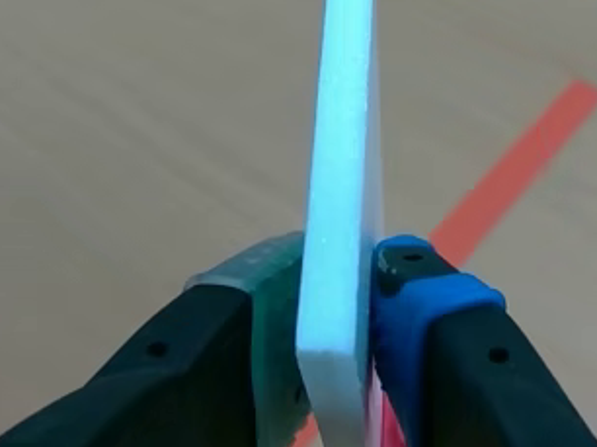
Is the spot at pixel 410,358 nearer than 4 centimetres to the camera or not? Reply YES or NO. NO
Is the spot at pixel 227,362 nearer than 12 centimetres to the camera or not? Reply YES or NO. YES
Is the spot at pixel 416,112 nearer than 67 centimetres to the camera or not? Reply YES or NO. YES
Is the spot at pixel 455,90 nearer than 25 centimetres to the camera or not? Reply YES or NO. NO
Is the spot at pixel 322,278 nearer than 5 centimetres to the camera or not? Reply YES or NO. NO
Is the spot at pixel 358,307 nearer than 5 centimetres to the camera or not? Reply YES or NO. NO
